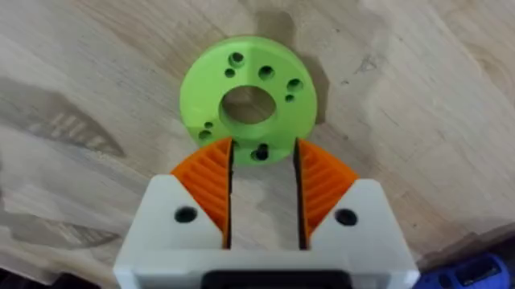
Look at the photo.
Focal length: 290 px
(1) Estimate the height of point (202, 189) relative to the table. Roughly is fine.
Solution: 0.09 meters
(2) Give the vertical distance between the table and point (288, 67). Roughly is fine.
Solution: 0.02 meters
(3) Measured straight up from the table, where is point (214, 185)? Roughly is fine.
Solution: 0.09 meters
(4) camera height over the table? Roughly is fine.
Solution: 0.19 meters
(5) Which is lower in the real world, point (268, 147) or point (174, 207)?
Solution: point (268, 147)
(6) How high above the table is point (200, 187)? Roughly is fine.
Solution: 0.09 meters
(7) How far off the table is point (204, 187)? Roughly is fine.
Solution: 0.09 meters
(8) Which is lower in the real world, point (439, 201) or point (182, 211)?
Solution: point (439, 201)
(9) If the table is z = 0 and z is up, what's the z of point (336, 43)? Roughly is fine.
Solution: 0.00 meters
